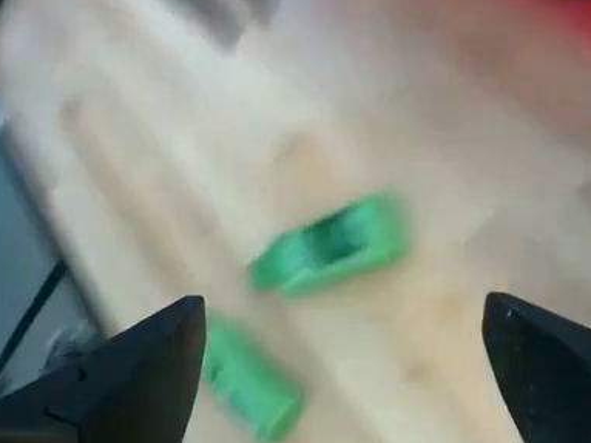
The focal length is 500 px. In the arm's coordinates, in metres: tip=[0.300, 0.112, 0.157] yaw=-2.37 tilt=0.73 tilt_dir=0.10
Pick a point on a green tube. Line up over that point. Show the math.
Green tube: pixel (243, 377)
Where the gripper would land: (524, 293)
Error right in the picture ~ -0.155 m
Error up in the picture ~ -0.053 m
Picture right, in the arm's axes = (cos(yaw), sin(yaw)) = (cos(-2.37), sin(-2.37)) = (-0.717, -0.697)
Picture up, in the arm's axes = (-sin(yaw), cos(yaw)) = (0.697, -0.717)
Move = error right * picture right + error up * picture up = -0.155 * (-0.717, -0.697) + (-0.053) * (0.697, -0.717) = (0.074, 0.146) m
New position = tip + move = (0.300, 0.112) + (0.074, 0.146) = (0.374, 0.258) m
Distance to move = sqrt(0.074**2 + 0.146**2) = 0.164 m
Lined up before the move (within 0.02 m)? 0.164 >= 0.02, so no
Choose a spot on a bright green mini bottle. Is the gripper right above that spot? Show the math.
Bright green mini bottle: pixel (357, 240)
Where the gripper would land: (524, 293)
Error right in the picture ~ -0.077 m
Error up in the picture ~ 0.027 m
Picture right, in the arm's axes = (cos(yaw), sin(yaw)) = (cos(-2.37), sin(-2.37)) = (-0.717, -0.697)
Picture up, in the arm's axes = (-sin(yaw), cos(yaw)) = (0.697, -0.717)
Move = error right * picture right + error up * picture up = -0.077 * (-0.717, -0.697) + 0.027 * (0.697, -0.717) = (0.074, 0.034) m
New position = tip + move = (0.300, 0.112) + (0.074, 0.034) = (0.374, 0.146) m
Distance to move = sqrt(0.074**2 + 0.034**2) = 0.081 m
Lined up (within 0.02 m)? 0.081 >= 0.02, so no
